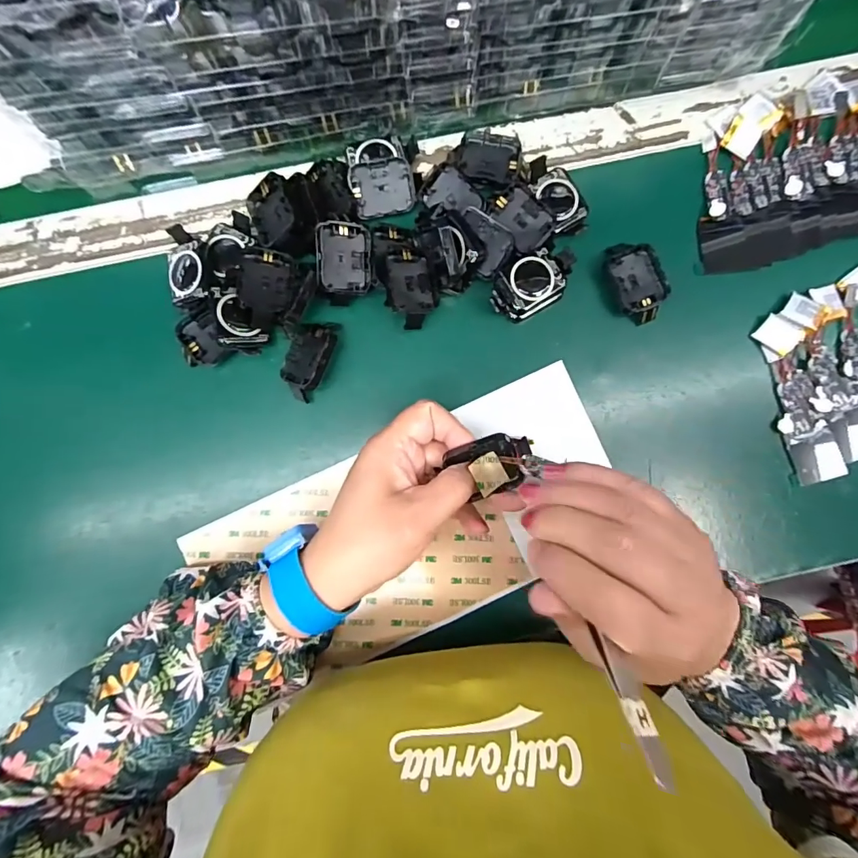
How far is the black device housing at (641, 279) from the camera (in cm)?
29.6
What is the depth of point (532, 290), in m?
0.28
